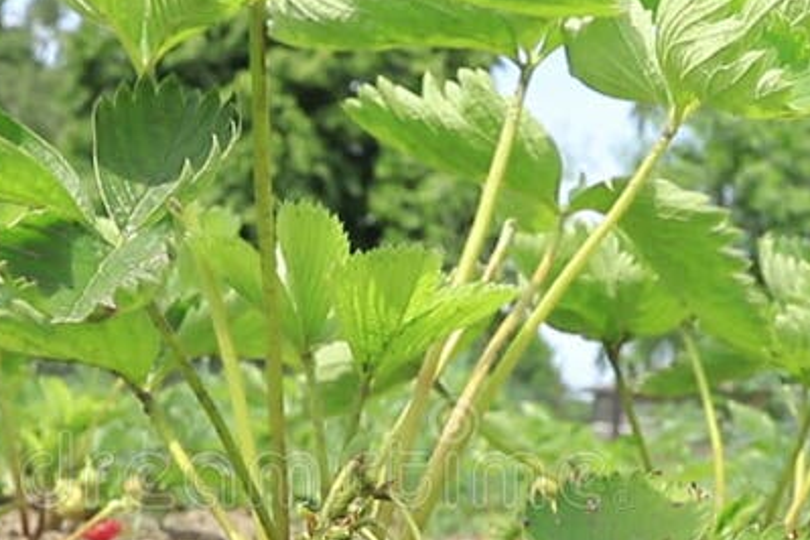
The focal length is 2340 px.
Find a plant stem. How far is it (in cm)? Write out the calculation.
Pixel: (459, 275)
Opposite edges: (394, 474), (536, 63)
Apparent size = √((536 - 394)² + (474 - 63)²) = 435 px
Actual size ≈ 9.7 cm
Distance from the camera = focal length · actual size / apparent size = 2340 · 9.7 / 435 = 52.2 cm
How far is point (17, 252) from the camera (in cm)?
44.6
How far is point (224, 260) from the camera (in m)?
0.495
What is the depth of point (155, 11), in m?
0.457
